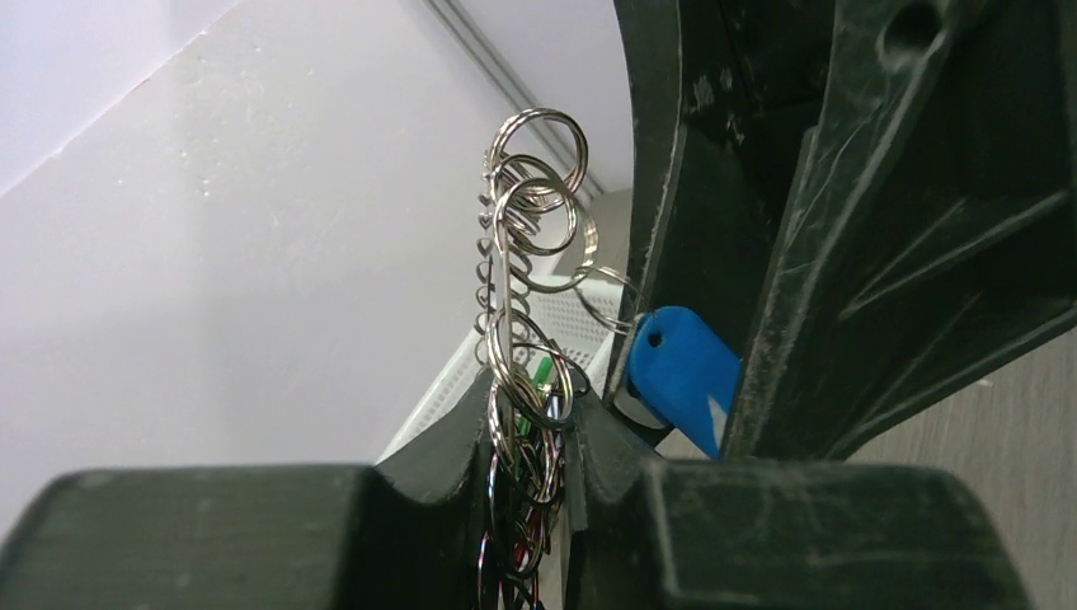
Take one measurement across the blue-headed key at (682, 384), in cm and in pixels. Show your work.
Actual span ≈ 2.3 cm
Edge pixels: (658, 415), (718, 338)
Span in the image = √((718 - 658)² + (415 - 338)²) = 98 px
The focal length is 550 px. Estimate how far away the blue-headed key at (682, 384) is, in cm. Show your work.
Distance = focal length × actual span / span in the image = 550 × 2.3 / 98 = 12.9 cm
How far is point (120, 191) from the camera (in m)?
0.591
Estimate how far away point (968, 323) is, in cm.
10.7
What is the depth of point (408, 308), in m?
0.810
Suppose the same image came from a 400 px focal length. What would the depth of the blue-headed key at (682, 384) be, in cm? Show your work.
Distance = focal length × actual span / span in the image = 400 × 2.3 / 98 = 9.4 cm
